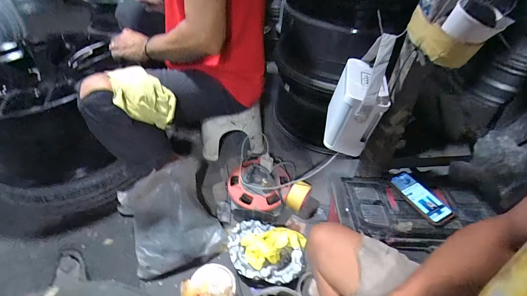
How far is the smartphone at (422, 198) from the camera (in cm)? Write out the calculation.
Opposite edges: (395, 175), (447, 221)
Actual size across the line of sight ≈ 18.8 cm
Size in the image = √((447 - 395)² + (221 - 175)²) = 69 px
Focal length ≈ 270 px
Distance from the camera = focal length · actual size / size in the image = 270 · 18.8 / 69 = 73.6 cm
